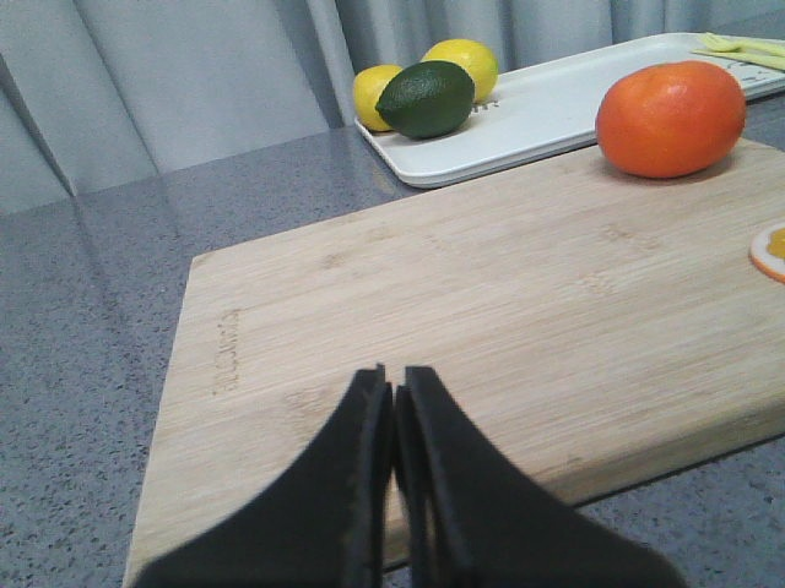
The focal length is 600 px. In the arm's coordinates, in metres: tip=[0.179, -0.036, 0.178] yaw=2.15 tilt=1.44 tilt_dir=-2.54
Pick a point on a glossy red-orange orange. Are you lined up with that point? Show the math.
Glossy red-orange orange: at (669, 119)
Spot straight below the gripper: below the image
Offset right in the image ≈ 0.137 m
Offset up in the image ≈ 0.209 m
Image right, in the arm's axes = (cos(yaw), sin(yaw)) = (cos(2.15), sin(2.15)) = (-0.547, 0.837)
Image up, in the arm's axes = (-sin(yaw), cos(yaw)) = (-0.837, -0.547)
Move = offset right × image right + offset up × image up = 0.137 × (-0.547, 0.837) + 0.209 × (-0.837, -0.547) = (-0.250, 0.000) m
New position = tip + move = (0.179, -0.036) + (-0.250, 0.000) = (-0.071, -0.036) m
Length of the move = √((-0.250)² + 0.000²) = 0.250 m
Lined up (within 0.02 m)? 0.250 ≥ 0.02, so no
